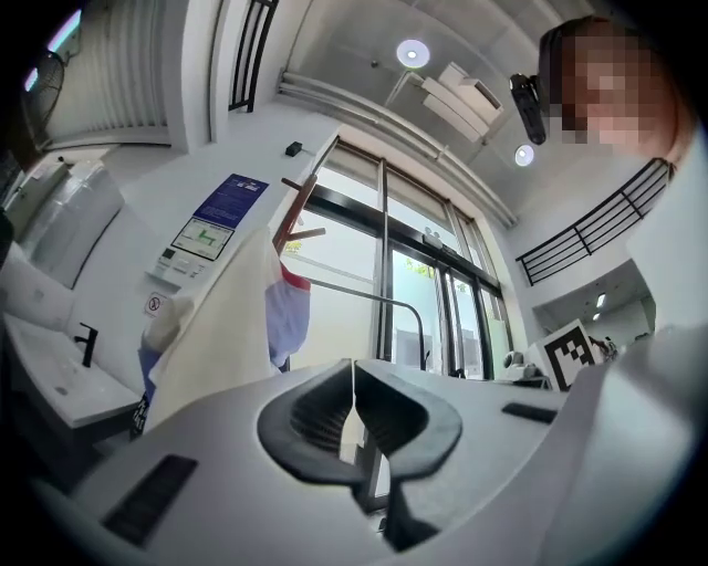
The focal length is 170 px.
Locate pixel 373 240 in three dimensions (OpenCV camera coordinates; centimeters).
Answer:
(24.3, -39.2, 170.9)

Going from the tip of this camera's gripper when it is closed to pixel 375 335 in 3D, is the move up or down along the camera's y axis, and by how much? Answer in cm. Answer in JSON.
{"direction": "down", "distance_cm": 37.2}

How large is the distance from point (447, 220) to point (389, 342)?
9.408ft

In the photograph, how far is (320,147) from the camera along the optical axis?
1.512 m

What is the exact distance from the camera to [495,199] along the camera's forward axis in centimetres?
298.3

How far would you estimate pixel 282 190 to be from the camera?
3.425ft

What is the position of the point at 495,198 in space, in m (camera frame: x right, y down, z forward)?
(3.395, -1.863, 2.952)

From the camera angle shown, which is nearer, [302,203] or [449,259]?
[302,203]

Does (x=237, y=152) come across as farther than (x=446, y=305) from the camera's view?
No

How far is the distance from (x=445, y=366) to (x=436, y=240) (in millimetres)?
1454

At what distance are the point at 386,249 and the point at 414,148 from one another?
254.5 cm

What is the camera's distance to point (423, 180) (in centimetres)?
291.5

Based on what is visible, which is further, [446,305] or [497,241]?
[497,241]

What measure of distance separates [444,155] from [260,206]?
11.303 ft

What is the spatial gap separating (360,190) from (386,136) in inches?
59.18

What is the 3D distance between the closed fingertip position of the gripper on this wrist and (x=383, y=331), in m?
1.126

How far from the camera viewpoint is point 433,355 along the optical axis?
1341 mm

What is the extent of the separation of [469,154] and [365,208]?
3.460m

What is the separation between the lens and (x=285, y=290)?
0.250 metres

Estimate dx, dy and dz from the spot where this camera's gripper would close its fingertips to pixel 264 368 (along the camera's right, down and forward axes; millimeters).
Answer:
(-111, 57, 64)

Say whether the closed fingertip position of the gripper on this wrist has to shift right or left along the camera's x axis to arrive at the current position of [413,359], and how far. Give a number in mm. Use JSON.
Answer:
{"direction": "right", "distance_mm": 514}

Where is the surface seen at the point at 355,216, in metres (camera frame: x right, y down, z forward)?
(0.056, -0.622, 1.619)

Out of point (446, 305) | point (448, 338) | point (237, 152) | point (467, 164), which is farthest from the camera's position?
point (467, 164)

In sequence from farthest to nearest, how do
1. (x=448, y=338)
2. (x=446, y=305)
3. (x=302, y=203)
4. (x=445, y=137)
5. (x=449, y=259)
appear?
(x=445, y=137) → (x=449, y=259) → (x=446, y=305) → (x=448, y=338) → (x=302, y=203)

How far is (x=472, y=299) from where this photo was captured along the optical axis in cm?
198.4

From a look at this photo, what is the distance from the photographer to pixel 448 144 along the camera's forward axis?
2711 millimetres

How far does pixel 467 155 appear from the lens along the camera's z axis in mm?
2808
